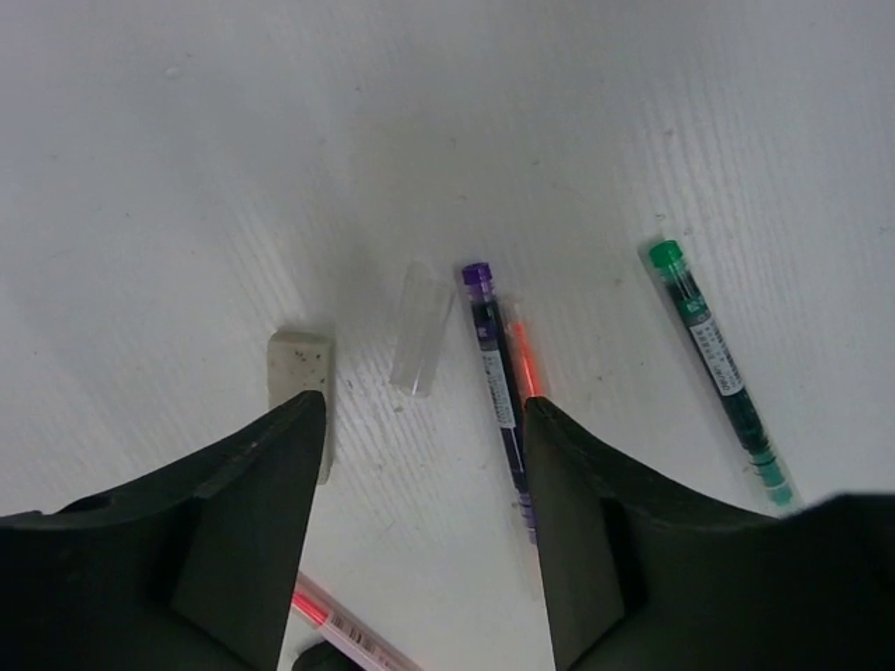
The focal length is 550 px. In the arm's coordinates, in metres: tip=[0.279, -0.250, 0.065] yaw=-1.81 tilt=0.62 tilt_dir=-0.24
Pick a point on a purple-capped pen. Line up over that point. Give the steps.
Purple-capped pen: pixel (477, 276)
Spot straight below the gripper: (426, 360)
Offset right in the picture ≈ 0.017 m
Offset up in the picture ≈ 0.031 m
Picture right, in the arm's axes = (cos(yaw), sin(yaw)) = (cos(-1.81), sin(-1.81)) = (-0.237, -0.972)
Picture up, in the arm's axes = (-sin(yaw), cos(yaw)) = (0.972, -0.237)
Move = offset right × picture right + offset up × picture up = 0.017 × (-0.237, -0.972) + 0.031 × (0.972, -0.237) = (0.026, -0.024) m
Goal = tip + move = (0.279, -0.250) + (0.026, -0.024) = (0.305, -0.274) m
Distance to move = √(0.026² + (-0.024)²) = 0.035 m
Lined up to begin with (within 0.02 m)? 0.035 ≥ 0.02, so no
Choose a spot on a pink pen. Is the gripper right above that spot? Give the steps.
Pink pen: pixel (358, 643)
Spot straight below the gripper: (426, 360)
Offset right in the picture ≈ -0.029 m
Offset up in the picture ≈ -0.124 m
Picture right, in the arm's axes = (cos(yaw), sin(yaw)) = (cos(-1.81), sin(-1.81)) = (-0.237, -0.972)
Picture up, in the arm's axes = (-sin(yaw), cos(yaw)) = (0.972, -0.237)
Move = offset right × picture right + offset up × picture up = -0.029 × (-0.237, -0.972) + (-0.124) × (0.972, -0.237) = (-0.114, 0.058) m
Goal = tip + move = (0.279, -0.250) + (-0.114, 0.058) = (0.165, -0.192) m
Distance to move = √((-0.114)² + 0.058²) = 0.128 m
Lined up (within 0.02 m)? 0.128 ≥ 0.02, so no
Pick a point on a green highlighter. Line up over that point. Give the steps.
Green highlighter: pixel (666, 255)
Spot straight below the gripper: (426, 360)
Offset right in the picture ≈ 0.077 m
Offset up in the picture ≈ 0.037 m
Picture right, in the arm's axes = (cos(yaw), sin(yaw)) = (cos(-1.81), sin(-1.81)) = (-0.237, -0.972)
Picture up, in the arm's axes = (-sin(yaw), cos(yaw)) = (0.972, -0.237)
Move = offset right × picture right + offset up × picture up = 0.077 × (-0.237, -0.972) + 0.037 × (0.972, -0.237) = (0.018, -0.084) m
Goal = tip + move = (0.279, -0.250) + (0.018, -0.084) = (0.297, -0.334) m
Distance to move = √(0.018² + (-0.084)²) = 0.086 m
Lined up to begin with (within 0.02 m)? 0.086 ≥ 0.02, so no
